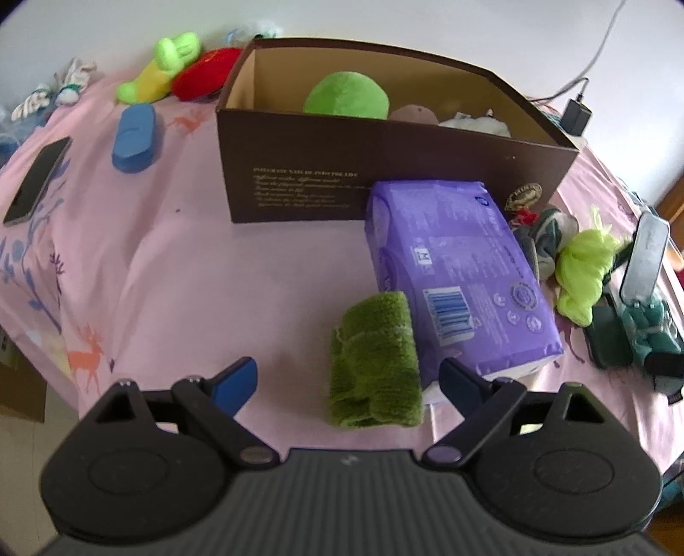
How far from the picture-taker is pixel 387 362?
0.147m

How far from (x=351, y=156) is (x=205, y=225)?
0.136 metres

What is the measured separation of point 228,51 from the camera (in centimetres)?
39.3

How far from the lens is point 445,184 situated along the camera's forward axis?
22.8 centimetres

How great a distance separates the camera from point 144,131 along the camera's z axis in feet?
0.962

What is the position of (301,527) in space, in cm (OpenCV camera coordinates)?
(-0.8, 3.9, 4.0)

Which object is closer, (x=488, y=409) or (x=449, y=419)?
(x=488, y=409)

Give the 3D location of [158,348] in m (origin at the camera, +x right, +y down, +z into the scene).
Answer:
(-0.135, 0.045, 0.189)

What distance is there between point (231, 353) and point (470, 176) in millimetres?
221

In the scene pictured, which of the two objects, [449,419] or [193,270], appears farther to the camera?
[193,270]

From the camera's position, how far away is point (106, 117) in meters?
0.335

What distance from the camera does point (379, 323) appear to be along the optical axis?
15.7 cm

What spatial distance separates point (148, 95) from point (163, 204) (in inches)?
11.12

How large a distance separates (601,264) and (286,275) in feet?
0.898

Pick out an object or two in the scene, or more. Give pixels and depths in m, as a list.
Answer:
- green cloth (376, 364): 0.148 m
- brown box (299, 171): 0.212 m

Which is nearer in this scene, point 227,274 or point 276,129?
point 276,129

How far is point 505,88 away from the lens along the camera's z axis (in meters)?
0.314

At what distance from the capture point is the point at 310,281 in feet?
0.767
